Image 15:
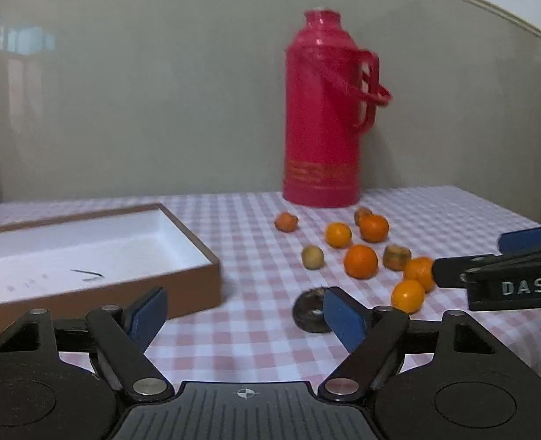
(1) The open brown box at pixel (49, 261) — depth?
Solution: Looks like 339 mm.
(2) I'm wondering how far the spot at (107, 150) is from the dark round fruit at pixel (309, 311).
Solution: roughly 556 mm
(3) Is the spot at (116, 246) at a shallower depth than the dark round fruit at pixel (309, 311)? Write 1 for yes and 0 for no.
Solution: 0
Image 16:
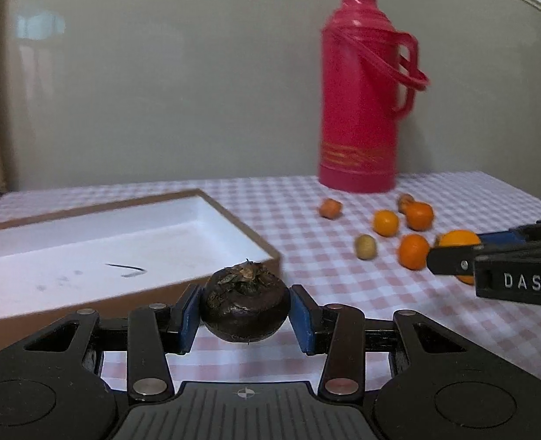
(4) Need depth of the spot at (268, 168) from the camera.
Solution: 656 mm.
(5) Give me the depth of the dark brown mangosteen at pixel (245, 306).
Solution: Its depth is about 118 mm.
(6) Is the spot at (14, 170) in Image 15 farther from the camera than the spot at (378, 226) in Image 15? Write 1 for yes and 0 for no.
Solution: 1
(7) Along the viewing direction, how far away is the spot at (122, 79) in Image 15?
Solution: I'd say 570 mm.
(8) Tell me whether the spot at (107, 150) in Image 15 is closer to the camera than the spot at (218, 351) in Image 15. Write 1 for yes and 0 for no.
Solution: 0
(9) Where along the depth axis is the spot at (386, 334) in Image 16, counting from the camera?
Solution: I'd say 91 mm.
